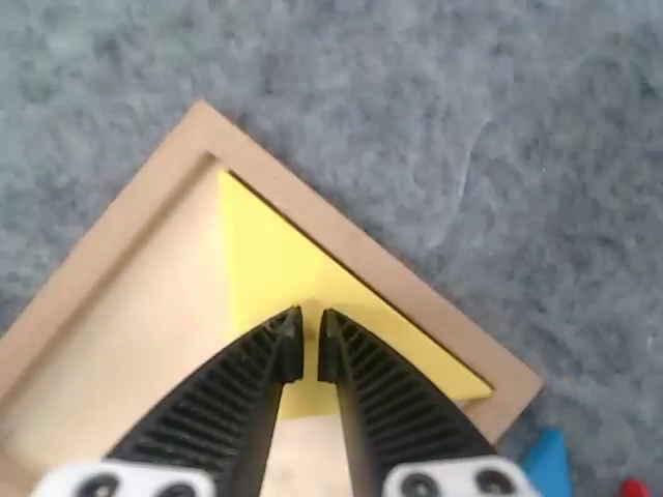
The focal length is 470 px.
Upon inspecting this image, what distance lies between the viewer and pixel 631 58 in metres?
0.127

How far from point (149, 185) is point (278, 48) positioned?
0.163 feet

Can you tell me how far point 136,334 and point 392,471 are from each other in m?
0.081

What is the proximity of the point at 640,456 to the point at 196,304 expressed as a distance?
136mm

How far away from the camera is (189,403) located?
9.0 centimetres

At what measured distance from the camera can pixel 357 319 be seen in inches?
5.07

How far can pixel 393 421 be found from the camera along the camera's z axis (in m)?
0.087

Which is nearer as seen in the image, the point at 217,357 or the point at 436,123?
the point at 217,357

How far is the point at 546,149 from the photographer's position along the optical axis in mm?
128

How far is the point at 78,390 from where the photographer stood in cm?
12.8

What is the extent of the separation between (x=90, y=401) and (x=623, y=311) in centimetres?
14.9

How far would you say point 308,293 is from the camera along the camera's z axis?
0.128 meters

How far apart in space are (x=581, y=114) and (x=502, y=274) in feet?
0.158

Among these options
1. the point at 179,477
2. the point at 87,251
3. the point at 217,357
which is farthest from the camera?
the point at 87,251

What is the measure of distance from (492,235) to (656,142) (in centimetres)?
5.1

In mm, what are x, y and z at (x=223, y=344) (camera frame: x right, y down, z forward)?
(-28, 28, 129)

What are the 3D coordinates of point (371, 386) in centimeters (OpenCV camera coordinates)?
(0.9, 3.0, 9.7)

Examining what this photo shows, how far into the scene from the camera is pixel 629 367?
13.4cm

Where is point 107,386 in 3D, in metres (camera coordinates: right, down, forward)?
(-0.059, 0.039, 0.128)

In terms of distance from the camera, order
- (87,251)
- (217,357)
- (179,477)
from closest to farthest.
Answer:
(179,477) < (217,357) < (87,251)

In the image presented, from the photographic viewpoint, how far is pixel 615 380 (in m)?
0.135

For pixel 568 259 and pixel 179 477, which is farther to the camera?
pixel 568 259

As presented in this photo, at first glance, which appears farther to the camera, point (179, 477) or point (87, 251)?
point (87, 251)
